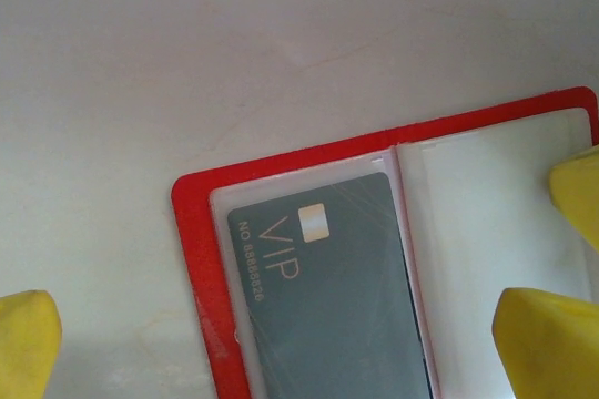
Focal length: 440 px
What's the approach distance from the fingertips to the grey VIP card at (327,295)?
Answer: 4.2 cm
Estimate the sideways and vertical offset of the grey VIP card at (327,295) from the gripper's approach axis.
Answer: right by 1.8 cm, then down by 3.6 cm
